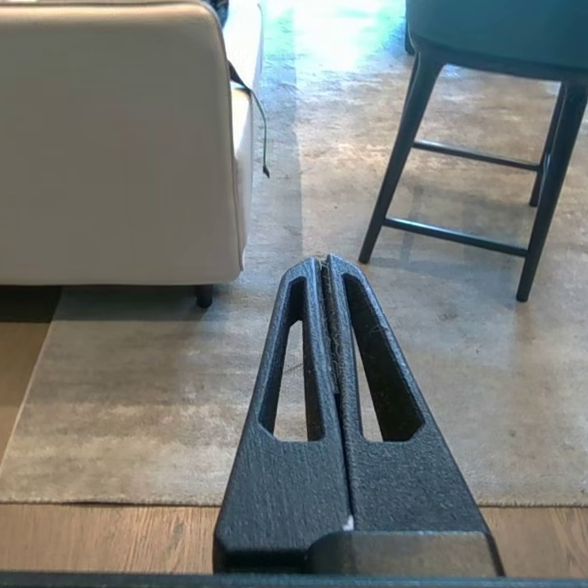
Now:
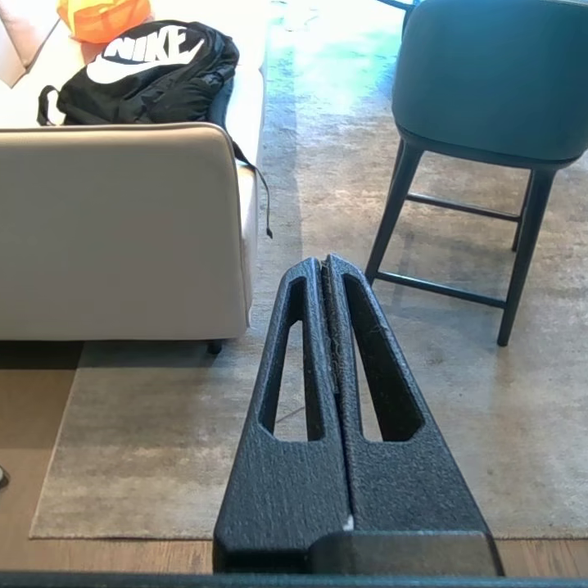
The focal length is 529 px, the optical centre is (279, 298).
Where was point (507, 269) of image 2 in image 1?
[525, 222]
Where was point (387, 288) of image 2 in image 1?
[395, 241]
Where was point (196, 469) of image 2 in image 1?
[180, 429]
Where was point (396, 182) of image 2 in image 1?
[409, 109]
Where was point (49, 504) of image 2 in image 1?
[13, 465]
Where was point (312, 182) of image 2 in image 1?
[313, 136]
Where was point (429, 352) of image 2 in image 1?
[441, 307]
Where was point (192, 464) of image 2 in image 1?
[177, 423]
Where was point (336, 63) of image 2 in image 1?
[338, 22]
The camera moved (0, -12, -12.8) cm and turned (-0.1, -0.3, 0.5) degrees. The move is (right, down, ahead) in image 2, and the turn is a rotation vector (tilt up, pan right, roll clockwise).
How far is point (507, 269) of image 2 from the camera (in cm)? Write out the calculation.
Match in image 1: (525, 222)
Lens distortion: small
Without the rotation = (525, 222) rotated by (0.1, 0.3, -0.5) degrees = (528, 219)
Parallax in y = 219 - 269 = -50 px
Pixels from centre = 219 - 298 = -79 px
Depth = (focal length * move down - pixels from centre * move ahead) / parallax = (529 * (-12) - (-79) * (-12.8)) / (-50) = (-6348 - 1011.2) / (-50) = -7359.2 / (-50) = 147.2 cm
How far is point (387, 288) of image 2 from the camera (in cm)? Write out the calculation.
Match in image 1: (395, 241)
Lens distortion: small
Without the rotation = (395, 241) rotated by (0.1, 0.3, -0.5) degrees = (397, 239)
Parallax in y = 239 - 288 = -49 px
Pixels from centre = 239 - 298 = -59 px
Depth = (focal length * move down - pixels from centre * move ahead) / parallax = (529 * (-12) - (-59) * (-12.8)) / (-49) = (-6348 - 755.2) / (-49) = -7103.2 / (-49) = 145.0 cm
